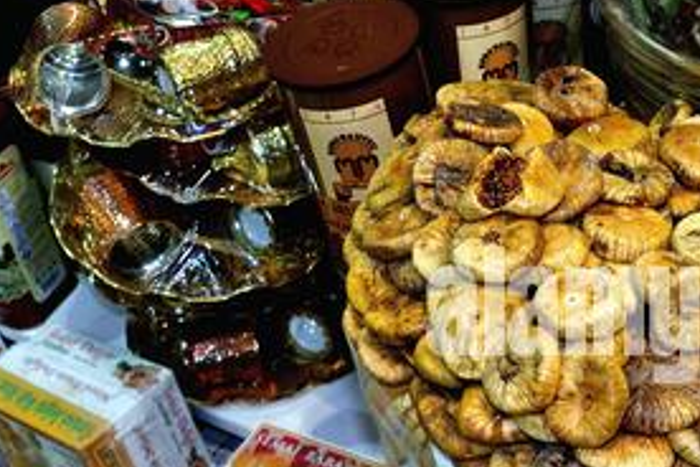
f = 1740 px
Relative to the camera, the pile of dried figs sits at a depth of 950 mm.
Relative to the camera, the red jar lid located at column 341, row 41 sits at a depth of 1134 mm.
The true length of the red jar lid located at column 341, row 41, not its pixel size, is 102 mm.
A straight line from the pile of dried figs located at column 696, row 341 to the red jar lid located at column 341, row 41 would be 345 mm long.
